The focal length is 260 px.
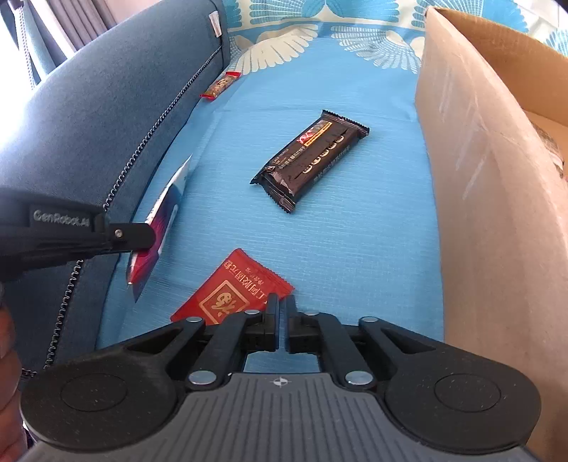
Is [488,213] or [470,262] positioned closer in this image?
[488,213]

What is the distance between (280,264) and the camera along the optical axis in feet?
0.657

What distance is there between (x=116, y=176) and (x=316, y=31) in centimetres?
39.9

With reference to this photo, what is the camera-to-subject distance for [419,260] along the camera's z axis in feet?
0.598

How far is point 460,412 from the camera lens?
3.7 cm

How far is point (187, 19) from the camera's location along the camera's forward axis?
0.957ft

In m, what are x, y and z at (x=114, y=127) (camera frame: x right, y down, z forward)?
(-0.171, -0.114, 0.219)

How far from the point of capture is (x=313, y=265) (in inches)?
7.69

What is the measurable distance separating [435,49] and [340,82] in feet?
0.505

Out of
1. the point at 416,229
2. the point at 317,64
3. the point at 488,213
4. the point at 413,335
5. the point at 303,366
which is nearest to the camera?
the point at 413,335

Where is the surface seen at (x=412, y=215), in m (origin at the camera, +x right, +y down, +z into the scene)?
(0.110, -0.019, 0.201)

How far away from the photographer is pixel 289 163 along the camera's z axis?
228 mm

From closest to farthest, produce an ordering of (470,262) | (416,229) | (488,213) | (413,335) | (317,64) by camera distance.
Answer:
(413,335)
(488,213)
(470,262)
(416,229)
(317,64)

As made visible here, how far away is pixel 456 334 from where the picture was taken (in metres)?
0.133

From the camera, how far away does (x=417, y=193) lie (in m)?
0.210

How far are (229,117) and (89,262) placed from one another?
0.761ft

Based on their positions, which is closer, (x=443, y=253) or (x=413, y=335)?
(x=413, y=335)

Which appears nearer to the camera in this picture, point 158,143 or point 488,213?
point 488,213

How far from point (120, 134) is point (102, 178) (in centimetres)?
5.3

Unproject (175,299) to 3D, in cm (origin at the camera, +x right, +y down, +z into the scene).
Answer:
(-8.5, 4.9, 20.0)

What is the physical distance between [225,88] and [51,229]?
1.173 feet

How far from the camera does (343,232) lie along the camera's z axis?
0.204 meters

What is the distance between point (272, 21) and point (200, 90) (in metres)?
0.194
